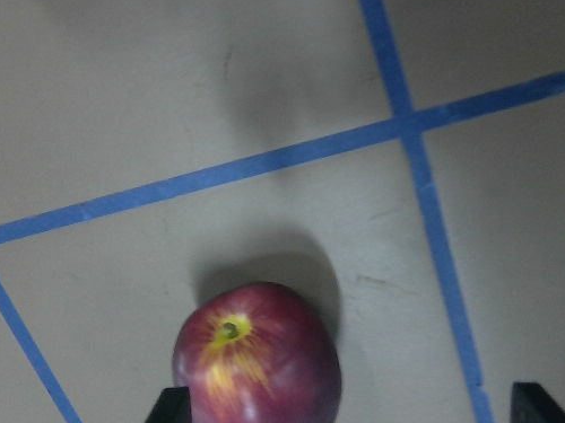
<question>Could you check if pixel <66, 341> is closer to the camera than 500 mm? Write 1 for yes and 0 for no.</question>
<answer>1</answer>
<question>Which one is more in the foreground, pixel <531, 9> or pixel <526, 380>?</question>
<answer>Pixel <531, 9> is the nearer one.</answer>
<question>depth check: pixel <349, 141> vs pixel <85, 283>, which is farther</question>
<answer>Pixel <85, 283> is further.</answer>
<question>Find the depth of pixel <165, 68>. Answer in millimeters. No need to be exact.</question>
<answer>It's 232 mm away.</answer>
